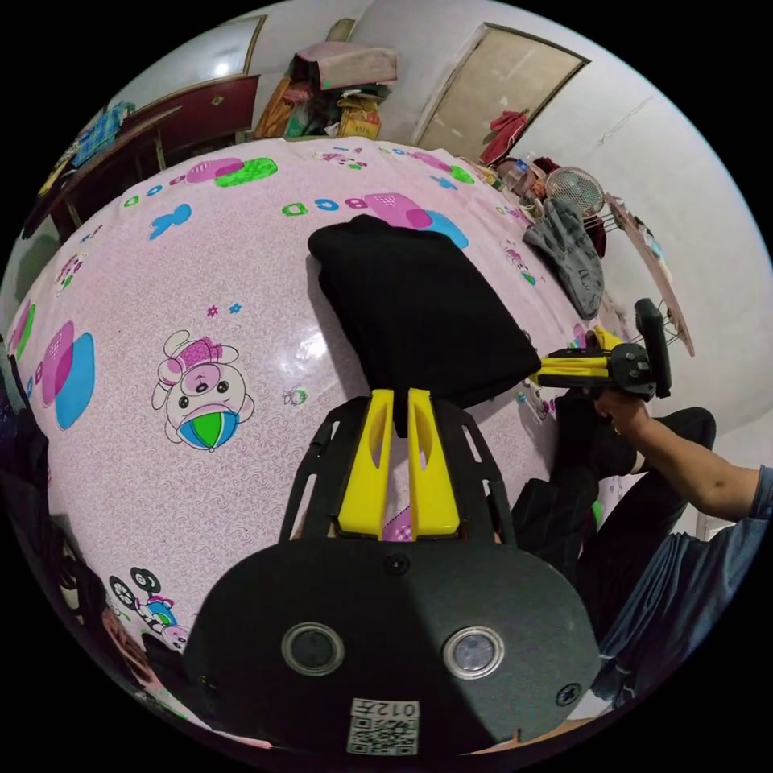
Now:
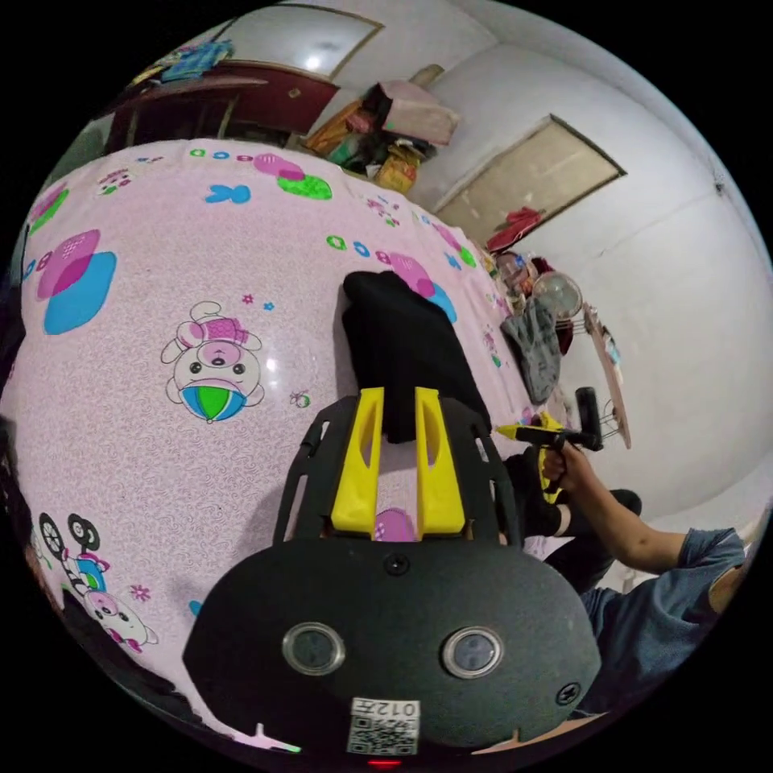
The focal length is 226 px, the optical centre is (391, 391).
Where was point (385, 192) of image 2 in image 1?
[342, 140]
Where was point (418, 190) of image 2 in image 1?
[387, 130]
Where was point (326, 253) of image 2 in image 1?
[285, 225]
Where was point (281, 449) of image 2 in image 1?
[288, 456]
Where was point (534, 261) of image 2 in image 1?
[537, 162]
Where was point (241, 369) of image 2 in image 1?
[225, 387]
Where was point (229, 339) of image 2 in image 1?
[205, 360]
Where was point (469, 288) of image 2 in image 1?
[475, 206]
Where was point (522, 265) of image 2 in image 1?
[525, 168]
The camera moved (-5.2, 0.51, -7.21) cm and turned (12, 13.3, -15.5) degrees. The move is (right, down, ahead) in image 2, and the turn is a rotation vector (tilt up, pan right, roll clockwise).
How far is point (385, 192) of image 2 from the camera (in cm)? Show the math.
Match in image 1: (342, 140)
Lens distortion: too large to triangulate
Depth ≈ 67.2 cm
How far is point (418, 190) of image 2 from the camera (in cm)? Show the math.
Match in image 1: (387, 130)
Lens distortion: too large to triangulate
Depth ≈ 208.8 cm
